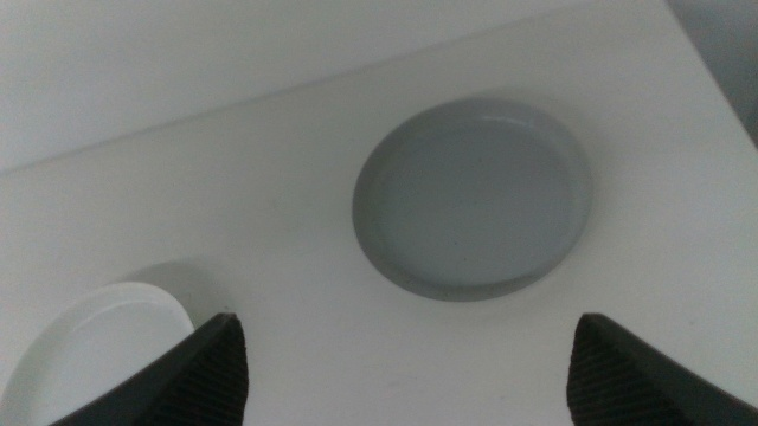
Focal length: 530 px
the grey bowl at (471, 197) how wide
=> 18.3 cm
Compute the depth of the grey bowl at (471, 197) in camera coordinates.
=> 43.1 cm
